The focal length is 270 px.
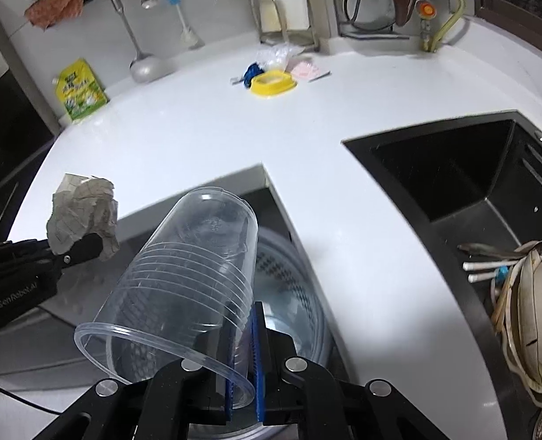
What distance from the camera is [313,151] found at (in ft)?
0.970

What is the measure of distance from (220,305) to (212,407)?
3.9cm

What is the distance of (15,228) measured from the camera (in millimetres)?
342

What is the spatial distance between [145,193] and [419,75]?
528 millimetres

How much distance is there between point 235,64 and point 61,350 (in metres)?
0.878

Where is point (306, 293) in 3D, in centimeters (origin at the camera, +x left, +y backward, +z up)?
(-4.0, -29.3, -8.1)

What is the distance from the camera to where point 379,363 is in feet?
0.492

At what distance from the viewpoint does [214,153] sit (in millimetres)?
325

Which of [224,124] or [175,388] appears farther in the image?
[224,124]

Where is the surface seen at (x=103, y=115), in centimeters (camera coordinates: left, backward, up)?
(42.1, -56.6, 28.8)

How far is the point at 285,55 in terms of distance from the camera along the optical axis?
1.447ft

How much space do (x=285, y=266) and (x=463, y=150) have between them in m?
0.331

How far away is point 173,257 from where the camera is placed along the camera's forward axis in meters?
0.103

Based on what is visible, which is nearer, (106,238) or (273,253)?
(106,238)

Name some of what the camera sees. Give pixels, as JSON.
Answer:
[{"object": "clear plastic cup", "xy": [188, 275]}]

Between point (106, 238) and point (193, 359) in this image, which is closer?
point (193, 359)

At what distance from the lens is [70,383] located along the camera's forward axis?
0.730 m

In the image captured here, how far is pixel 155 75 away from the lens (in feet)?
2.044
